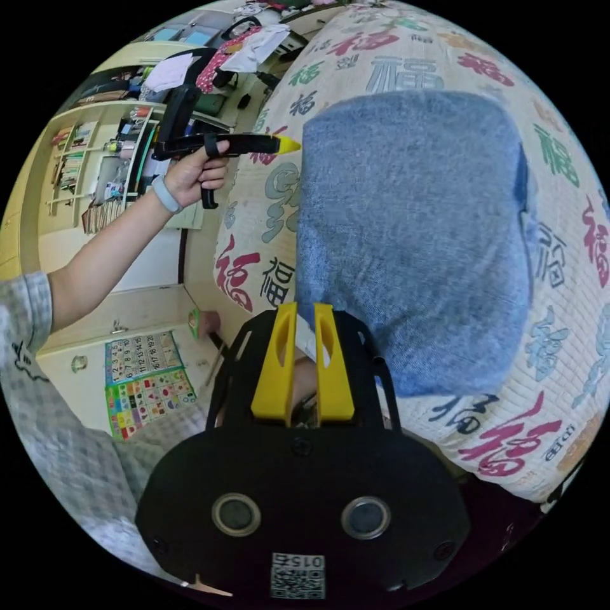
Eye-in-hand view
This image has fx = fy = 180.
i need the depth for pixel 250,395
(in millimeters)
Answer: Around 64 millimeters
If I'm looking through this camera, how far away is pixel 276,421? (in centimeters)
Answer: Around 5.9 centimeters
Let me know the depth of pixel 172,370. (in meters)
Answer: Around 1.164 meters
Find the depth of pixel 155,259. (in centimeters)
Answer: Around 182.3 centimeters
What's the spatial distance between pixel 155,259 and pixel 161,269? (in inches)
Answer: Around 7.4 inches
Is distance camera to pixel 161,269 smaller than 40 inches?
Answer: No
